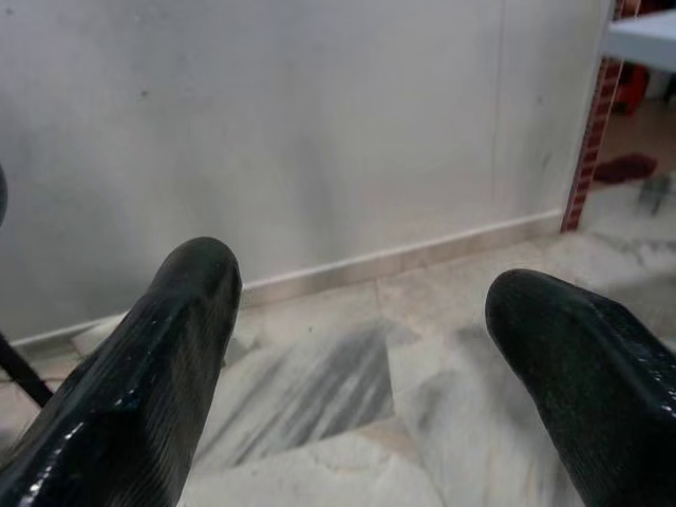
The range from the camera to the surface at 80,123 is 94.3 centimetres.
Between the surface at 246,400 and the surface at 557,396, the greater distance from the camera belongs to the surface at 246,400.
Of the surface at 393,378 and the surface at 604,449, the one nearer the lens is the surface at 604,449.
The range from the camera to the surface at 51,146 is 95.4 centimetres.
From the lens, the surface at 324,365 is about 111.9 centimetres away.
